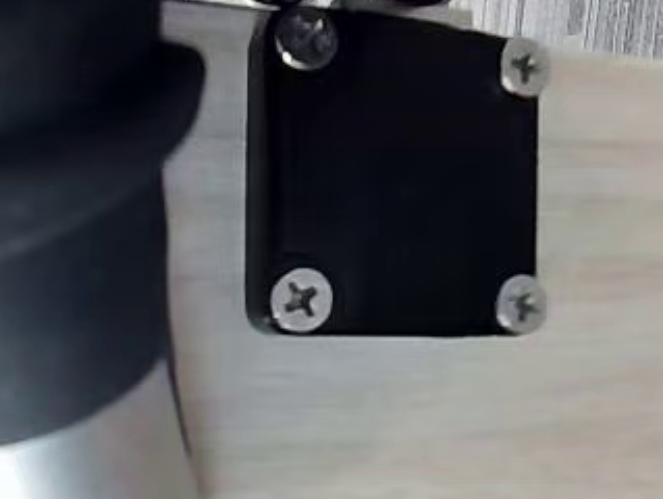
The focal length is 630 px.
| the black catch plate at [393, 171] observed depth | 99 millimetres |
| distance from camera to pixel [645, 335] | 118 millimetres |
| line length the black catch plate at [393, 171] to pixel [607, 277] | 43 millimetres |
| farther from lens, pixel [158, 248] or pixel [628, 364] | Pixel [628, 364] |
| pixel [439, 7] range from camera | 121 millimetres |
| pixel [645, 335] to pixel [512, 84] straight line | 48 millimetres |
